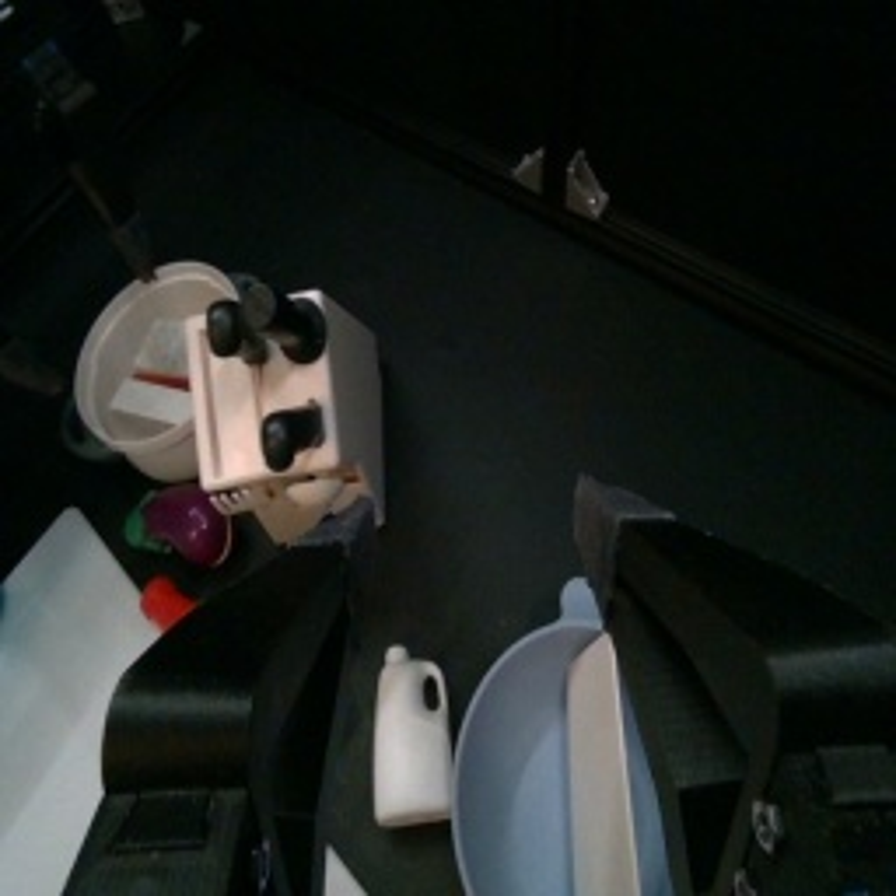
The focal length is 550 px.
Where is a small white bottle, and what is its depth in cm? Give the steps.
Pixel: (411, 743)
Edges: (376, 736), (446, 736)
Apparent size = 446 - 376 = 70 px
Actual size ≈ 3.9 cm
Depth = focal length × actual size / apparent size = 550 × 3.9 / 70 = 30.6 cm
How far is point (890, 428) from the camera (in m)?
0.354
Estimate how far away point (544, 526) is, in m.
0.361
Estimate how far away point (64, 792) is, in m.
0.328
